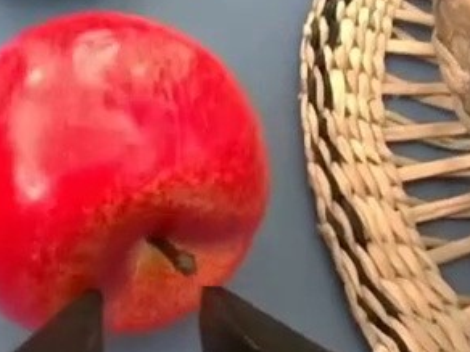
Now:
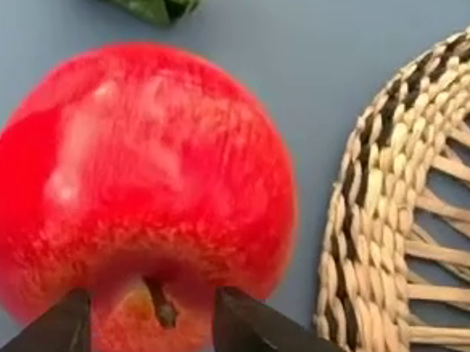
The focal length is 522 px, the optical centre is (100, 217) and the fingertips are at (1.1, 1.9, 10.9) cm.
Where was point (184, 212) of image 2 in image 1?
[158, 163]
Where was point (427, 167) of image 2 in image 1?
[382, 54]
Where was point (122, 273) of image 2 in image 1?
[126, 246]
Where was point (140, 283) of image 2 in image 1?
[147, 246]
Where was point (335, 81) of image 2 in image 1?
[265, 0]
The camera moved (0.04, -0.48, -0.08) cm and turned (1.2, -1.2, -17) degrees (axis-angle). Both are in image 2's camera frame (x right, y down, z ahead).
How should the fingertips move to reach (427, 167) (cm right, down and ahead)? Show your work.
Match in image 1: (382, 54)
Lens distortion: small, but the parallax is too slight for a reliable depth
Depth by eye ≈ 19.4 cm
Right of the camera ≈ 12.3 cm
Down from the camera ≈ -1.9 cm
From the fingertips = (right, down, depth) - fingertips = (12.3, -1.9, 19.4) - (1.1, 1.9, 10.9) = (11.2, -3.8, 8.5) cm
Between the fingers? no
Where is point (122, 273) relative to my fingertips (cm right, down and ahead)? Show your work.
Match in image 1: (126, 246)
Lens distortion: small
Corrected for the turn = (126, 246) rotated by (-1.2, 1.2, 17) degrees = (126, 265)
Disparity in y = 265 - 273 = -8 px, too small to triangulate
Depth by eye ≈ 11.2 cm
Right of the camera = (x - centre x) × depth / focal length = (122 - 100) × 11.2 / 522 = 0.5 cm
Down from the camera = (y - centre y) × depth / focal length = (273 - 217) × 11.2 / 522 = 1.2 cm
From the fingertips = (right, down, depth) - fingertips = (0.5, 1.2, 11.2) - (1.1, 1.9, 10.9) = (-0.6, -0.7, 0.3) cm
Between the fingers? yes
